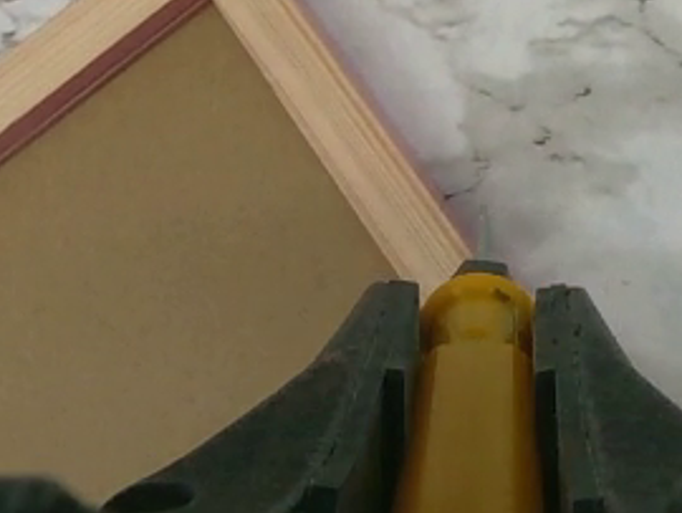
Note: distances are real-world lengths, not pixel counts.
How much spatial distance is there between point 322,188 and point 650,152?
7.5 cm

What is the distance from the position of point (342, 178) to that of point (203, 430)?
6.6 cm

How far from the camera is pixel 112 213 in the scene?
0.246 metres

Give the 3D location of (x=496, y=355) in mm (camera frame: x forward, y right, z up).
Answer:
(109, 17, -11)

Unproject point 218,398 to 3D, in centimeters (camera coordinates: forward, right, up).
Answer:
(23.5, -2.6, -3.1)

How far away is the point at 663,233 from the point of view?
0.697 ft

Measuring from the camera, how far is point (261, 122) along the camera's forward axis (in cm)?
23.4

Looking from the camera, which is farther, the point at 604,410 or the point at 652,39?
the point at 652,39

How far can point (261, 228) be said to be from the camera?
0.234 metres

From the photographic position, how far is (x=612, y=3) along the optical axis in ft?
0.716

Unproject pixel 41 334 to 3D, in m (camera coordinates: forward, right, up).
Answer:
(0.250, -0.069, -0.018)

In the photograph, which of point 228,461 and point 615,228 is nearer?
point 228,461

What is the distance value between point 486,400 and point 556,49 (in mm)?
142

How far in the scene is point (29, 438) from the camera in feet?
0.818

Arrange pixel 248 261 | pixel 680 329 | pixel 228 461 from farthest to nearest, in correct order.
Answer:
pixel 248 261
pixel 680 329
pixel 228 461

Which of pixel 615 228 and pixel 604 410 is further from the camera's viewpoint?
pixel 615 228

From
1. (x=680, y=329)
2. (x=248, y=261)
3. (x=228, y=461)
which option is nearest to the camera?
(x=228, y=461)

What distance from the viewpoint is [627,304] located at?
0.214 m

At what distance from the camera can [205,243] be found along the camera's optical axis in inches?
9.39

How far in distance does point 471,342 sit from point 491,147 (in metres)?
0.119

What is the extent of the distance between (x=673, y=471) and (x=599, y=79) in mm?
156

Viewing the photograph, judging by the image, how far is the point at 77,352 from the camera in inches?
9.73
